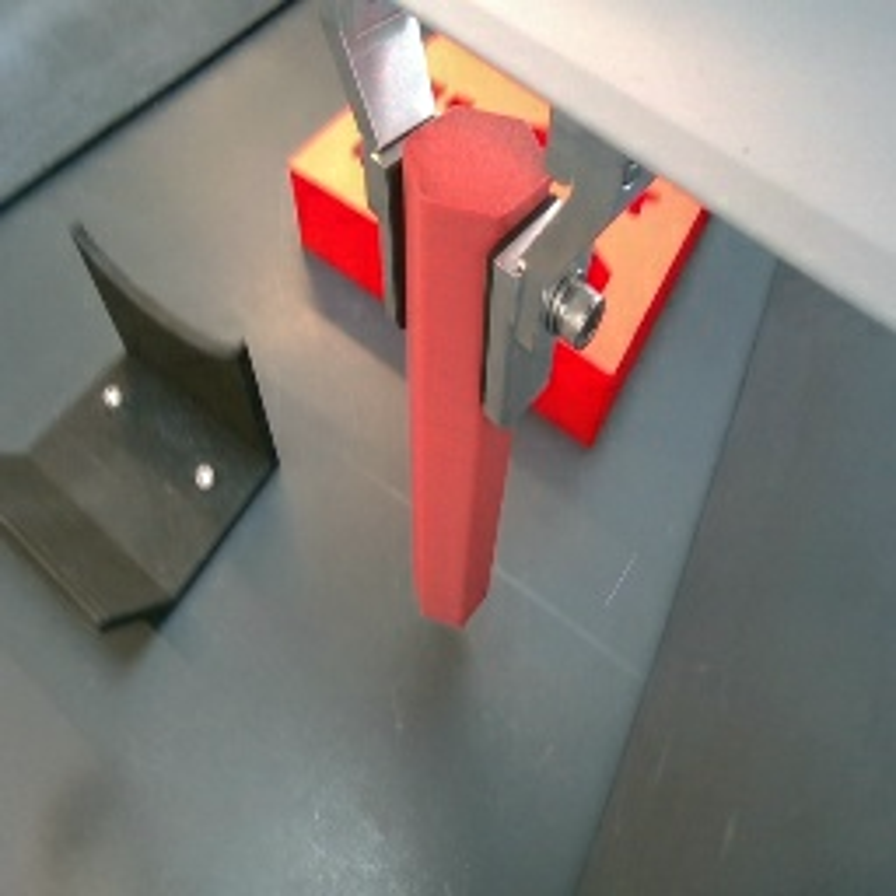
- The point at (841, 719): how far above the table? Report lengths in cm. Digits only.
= 6.6
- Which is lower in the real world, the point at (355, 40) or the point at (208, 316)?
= point at (208, 316)
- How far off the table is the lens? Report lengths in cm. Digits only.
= 25.5
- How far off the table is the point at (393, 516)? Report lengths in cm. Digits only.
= 0.0
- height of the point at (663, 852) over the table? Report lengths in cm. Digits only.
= 3.1
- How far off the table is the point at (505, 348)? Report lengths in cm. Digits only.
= 16.0
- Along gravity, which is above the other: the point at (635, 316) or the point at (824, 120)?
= point at (824, 120)
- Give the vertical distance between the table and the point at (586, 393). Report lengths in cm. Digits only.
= 3.1
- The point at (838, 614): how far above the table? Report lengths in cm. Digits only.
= 6.1
